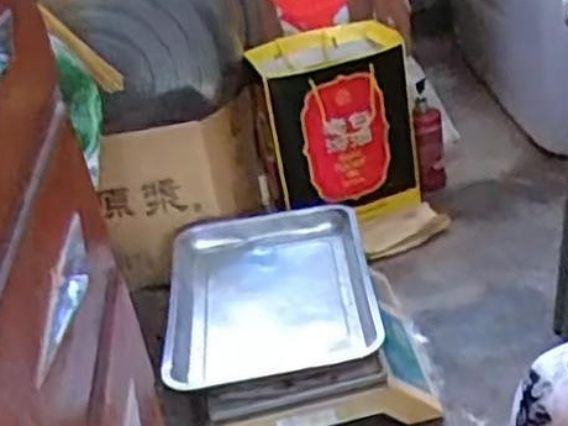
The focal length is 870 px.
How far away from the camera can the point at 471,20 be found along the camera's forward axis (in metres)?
1.90

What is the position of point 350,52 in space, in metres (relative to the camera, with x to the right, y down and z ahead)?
(0.114, -0.271, 1.476)

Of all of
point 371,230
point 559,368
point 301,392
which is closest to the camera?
point 559,368

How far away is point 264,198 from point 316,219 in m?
0.19

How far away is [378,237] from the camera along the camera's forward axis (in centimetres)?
146.0

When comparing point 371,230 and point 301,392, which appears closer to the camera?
point 301,392

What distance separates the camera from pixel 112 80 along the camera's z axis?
1215 mm

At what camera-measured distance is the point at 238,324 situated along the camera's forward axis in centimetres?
118.1

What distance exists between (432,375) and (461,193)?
0.47 meters

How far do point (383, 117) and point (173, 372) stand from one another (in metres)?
0.62

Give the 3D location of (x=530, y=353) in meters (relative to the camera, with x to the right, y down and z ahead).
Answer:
(0.359, 0.204, 1.236)

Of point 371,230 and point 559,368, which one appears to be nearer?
point 559,368

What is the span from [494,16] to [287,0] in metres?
0.49

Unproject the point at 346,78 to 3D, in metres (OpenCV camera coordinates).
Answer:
(0.104, -0.218, 1.414)

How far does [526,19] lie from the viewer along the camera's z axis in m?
1.90

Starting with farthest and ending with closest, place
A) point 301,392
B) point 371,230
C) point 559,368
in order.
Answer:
point 371,230, point 301,392, point 559,368

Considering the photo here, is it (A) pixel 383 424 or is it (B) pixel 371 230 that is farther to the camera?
(B) pixel 371 230

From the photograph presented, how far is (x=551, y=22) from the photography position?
1916mm

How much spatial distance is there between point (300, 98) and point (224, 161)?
0.525 ft

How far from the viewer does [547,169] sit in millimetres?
1572

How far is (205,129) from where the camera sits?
1.39 m

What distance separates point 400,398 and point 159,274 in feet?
1.74

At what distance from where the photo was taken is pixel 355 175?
4.887ft
